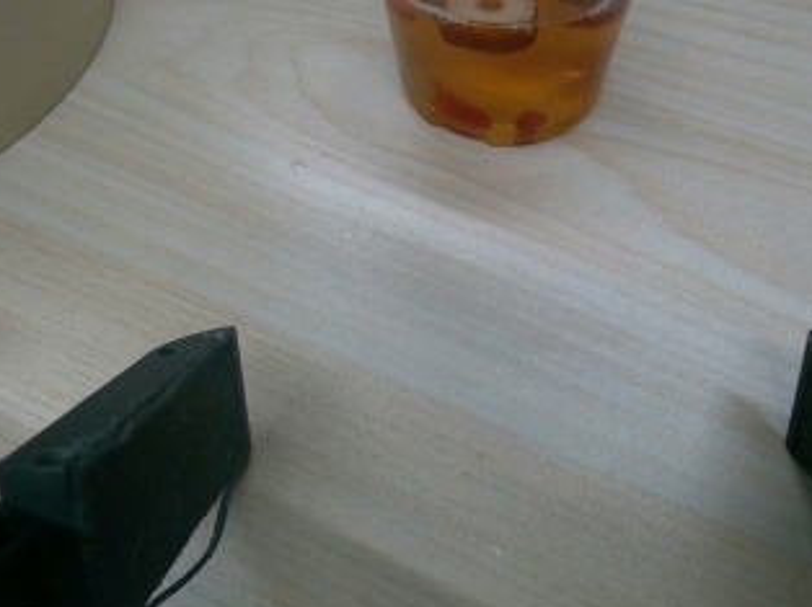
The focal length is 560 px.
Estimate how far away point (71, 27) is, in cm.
13.8
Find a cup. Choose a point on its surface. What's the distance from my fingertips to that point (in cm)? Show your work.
Where the fingertips would meet: pixel (509, 342), depth: about 11.2 cm
Cup: pixel (500, 58), depth: about 10.8 cm
Ahead = object depth - fingertip depth = 10.8 - 11.2 = -0.4 cm
Right of the fingertips: about -0.2 cm
Down from the fingertips: about -5.5 cm
Distance = sqrt(ahead^2 + right^2 + down^2) = sqrt((-0.4)^2 + (-0.2)^2 + (-5.5)^2) = 5.5 cm
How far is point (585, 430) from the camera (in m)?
0.098
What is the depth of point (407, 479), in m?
0.094
